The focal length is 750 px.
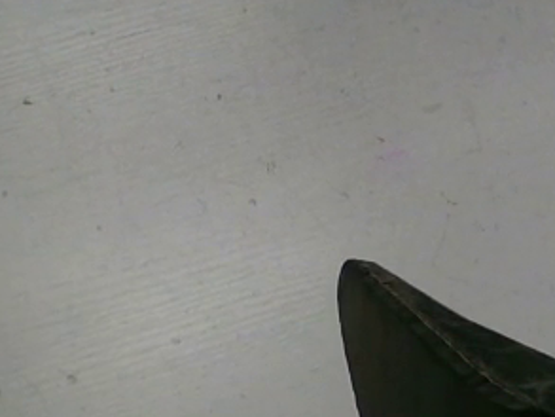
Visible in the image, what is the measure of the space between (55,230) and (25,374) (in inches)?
2.71

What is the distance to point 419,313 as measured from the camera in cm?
11.5

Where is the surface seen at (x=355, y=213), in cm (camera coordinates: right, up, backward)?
(4.0, -0.2, -40.7)

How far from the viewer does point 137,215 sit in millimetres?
355

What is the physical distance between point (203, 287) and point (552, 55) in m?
0.25

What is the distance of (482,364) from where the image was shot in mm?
95

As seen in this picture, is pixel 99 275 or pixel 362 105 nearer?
pixel 99 275

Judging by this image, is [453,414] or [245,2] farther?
[245,2]

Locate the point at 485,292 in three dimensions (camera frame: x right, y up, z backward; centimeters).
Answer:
(11.6, -4.8, -44.6)

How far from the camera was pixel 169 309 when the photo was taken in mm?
365

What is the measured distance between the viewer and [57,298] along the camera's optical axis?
340mm

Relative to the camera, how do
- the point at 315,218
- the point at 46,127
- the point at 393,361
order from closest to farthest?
the point at 393,361 < the point at 46,127 < the point at 315,218

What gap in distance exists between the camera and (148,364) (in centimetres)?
36.1

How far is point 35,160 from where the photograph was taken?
0.33 meters

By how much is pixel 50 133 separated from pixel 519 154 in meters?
0.27

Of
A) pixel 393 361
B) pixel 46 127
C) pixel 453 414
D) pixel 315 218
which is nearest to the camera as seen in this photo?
pixel 453 414

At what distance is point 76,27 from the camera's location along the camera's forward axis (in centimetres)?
33.8

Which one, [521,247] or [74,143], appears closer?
[74,143]

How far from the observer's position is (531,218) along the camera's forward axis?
0.46 meters

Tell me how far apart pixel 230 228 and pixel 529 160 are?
188 mm

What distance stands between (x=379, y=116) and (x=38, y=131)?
0.18 m

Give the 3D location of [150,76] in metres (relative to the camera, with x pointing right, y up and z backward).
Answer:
(-0.062, 0.064, -0.354)

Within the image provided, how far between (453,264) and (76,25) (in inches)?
9.59
